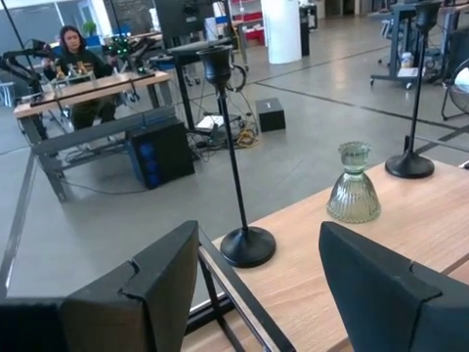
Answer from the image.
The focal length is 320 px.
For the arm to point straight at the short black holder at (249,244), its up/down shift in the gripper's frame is 14.4 cm down.
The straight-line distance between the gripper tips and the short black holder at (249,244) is 26.9 cm.
